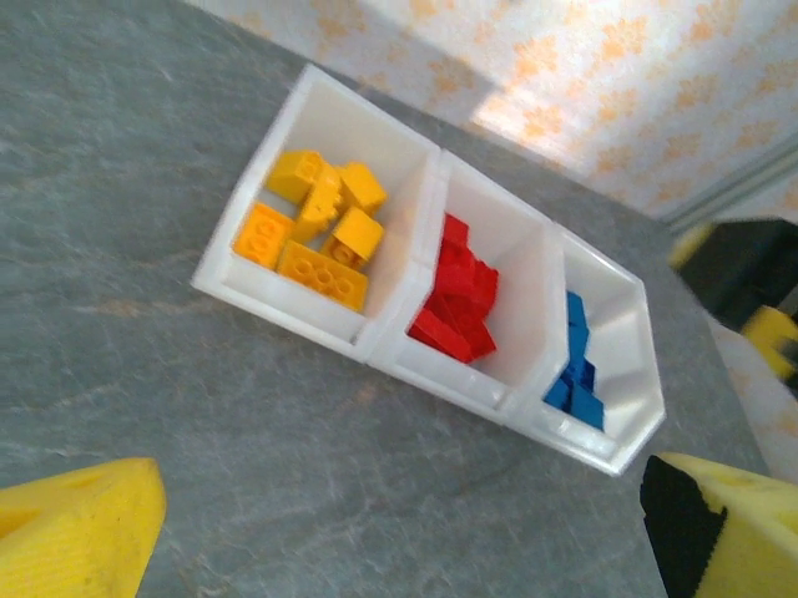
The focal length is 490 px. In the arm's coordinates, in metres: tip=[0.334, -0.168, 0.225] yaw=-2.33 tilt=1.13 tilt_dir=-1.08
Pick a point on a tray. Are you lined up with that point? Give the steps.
Tray: at (284, 314)
Spot straight below the gripper: (172, 565)
Offset right in the image ≈ 0.028 m
Offset up in the image ≈ 0.137 m
Image right, in the arm's axes = (cos(yaw), sin(yaw)) = (cos(-2.33), sin(-2.33)) = (-0.688, -0.725)
Image up, in the arm's axes = (-sin(yaw), cos(yaw)) = (0.725, -0.688)
Move = offset right × image right + offset up × image up = 0.028 × (-0.688, -0.725) + 0.137 × (0.725, -0.688) = (0.080, -0.115) m
New position = tip + move = (0.334, -0.168) + (0.080, -0.115) = (0.414, -0.283) m
Distance to move = √(0.080² + (-0.115)²) = 0.140 m
Lined up (within 0.02 m)? 0.140 ≥ 0.02, so no
